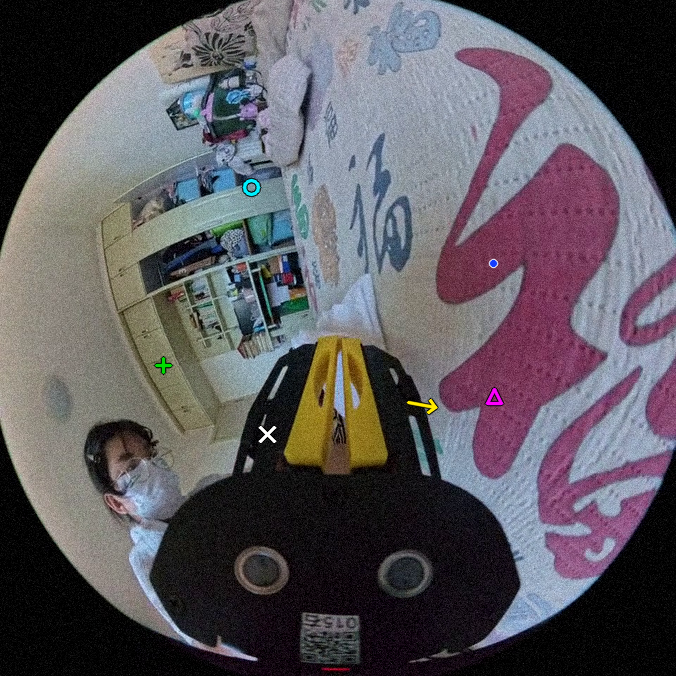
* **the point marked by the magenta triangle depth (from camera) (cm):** 7
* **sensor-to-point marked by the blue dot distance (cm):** 6
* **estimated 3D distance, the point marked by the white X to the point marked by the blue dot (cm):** 10
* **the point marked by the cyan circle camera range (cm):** 145
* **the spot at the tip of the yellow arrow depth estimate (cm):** 12
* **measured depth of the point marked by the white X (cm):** 6
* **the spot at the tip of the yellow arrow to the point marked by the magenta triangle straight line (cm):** 5
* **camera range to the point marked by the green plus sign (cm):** 190
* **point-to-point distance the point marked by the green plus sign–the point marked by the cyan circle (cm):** 230
